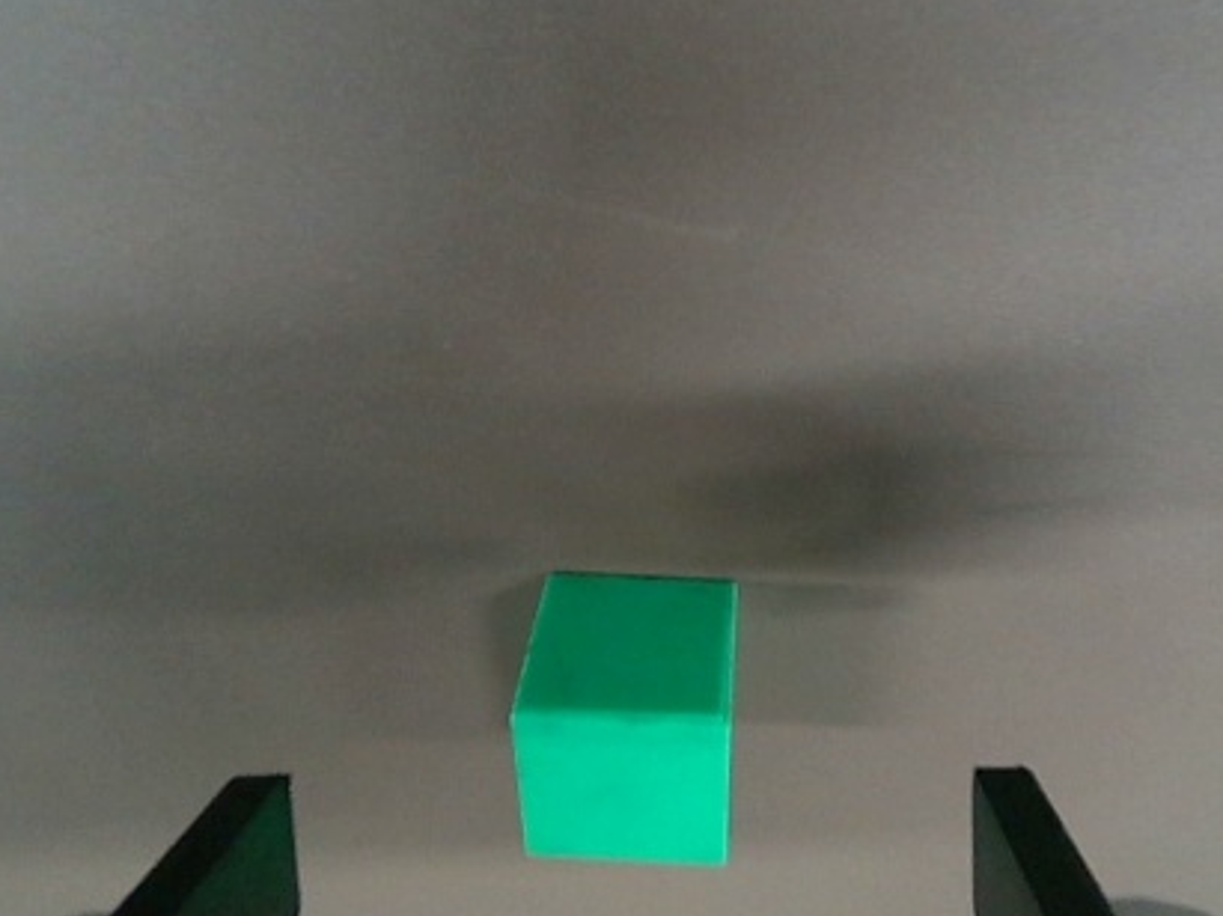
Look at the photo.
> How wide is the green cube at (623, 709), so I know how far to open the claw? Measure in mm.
35
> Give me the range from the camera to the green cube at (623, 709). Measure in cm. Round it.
19
